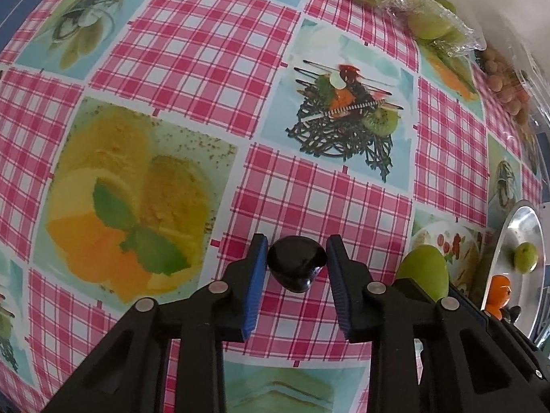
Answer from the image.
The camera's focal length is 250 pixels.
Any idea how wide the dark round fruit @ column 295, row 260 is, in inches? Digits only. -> 1.1
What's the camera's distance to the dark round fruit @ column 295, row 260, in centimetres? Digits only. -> 11.6
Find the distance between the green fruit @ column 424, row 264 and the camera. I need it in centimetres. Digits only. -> 12.7
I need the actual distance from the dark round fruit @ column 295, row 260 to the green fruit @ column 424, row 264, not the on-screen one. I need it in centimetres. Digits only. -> 7.9
